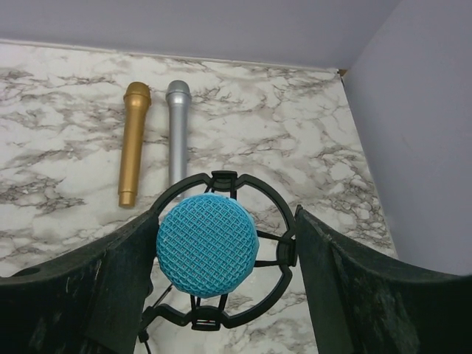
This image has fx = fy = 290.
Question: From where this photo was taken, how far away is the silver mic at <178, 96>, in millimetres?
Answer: 537 millimetres.

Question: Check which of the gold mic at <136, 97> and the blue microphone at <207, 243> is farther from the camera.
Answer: The gold mic.

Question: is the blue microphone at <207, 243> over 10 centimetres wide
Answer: No.

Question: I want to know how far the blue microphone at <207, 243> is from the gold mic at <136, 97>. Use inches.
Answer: 18.0 inches.

